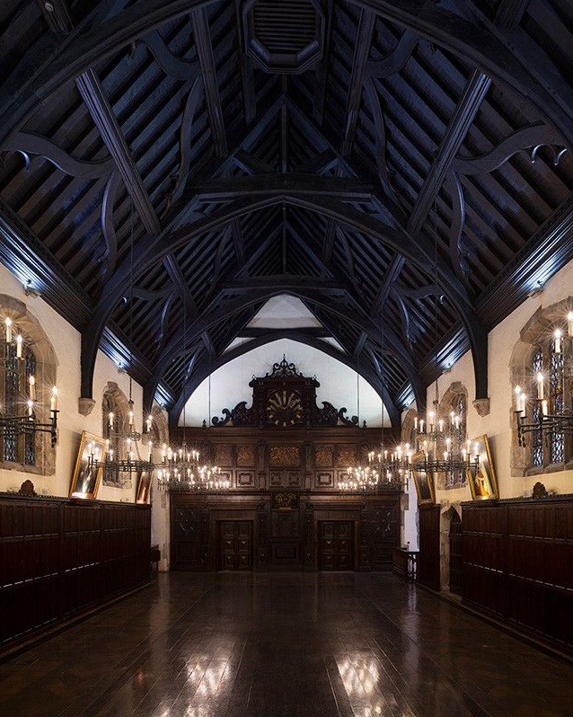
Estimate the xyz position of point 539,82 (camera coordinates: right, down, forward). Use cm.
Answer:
(264, -288, 728)

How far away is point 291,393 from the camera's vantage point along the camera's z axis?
22.1 metres

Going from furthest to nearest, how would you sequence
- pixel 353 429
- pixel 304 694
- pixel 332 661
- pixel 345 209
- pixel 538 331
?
pixel 353 429 > pixel 345 209 > pixel 538 331 > pixel 332 661 > pixel 304 694

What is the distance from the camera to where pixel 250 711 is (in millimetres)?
6077

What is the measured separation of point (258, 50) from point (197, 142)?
1.91 meters

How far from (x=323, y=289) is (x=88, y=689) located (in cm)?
1202

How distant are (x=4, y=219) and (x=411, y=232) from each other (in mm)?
6690

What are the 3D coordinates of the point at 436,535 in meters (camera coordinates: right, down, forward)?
(3.38, 4.01, 15.74)

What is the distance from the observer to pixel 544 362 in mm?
10484

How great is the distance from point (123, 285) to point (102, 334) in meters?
1.50

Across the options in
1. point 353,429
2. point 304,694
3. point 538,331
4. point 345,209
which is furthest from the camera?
point 353,429

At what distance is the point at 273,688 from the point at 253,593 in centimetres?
887

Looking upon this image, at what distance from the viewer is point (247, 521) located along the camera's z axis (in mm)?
21413

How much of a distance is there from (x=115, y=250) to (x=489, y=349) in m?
6.82

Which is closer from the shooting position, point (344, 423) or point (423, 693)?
point (423, 693)

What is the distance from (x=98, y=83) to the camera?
27.7ft

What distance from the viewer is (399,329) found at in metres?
17.0

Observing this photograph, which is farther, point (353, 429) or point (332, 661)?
point (353, 429)

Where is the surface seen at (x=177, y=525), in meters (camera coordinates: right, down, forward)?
(-3.34, 5.10, 21.28)

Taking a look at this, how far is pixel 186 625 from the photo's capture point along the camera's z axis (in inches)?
427

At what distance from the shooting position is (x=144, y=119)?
9.97 meters

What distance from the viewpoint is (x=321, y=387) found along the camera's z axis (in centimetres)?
2233

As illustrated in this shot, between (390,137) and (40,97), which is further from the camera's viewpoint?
(390,137)
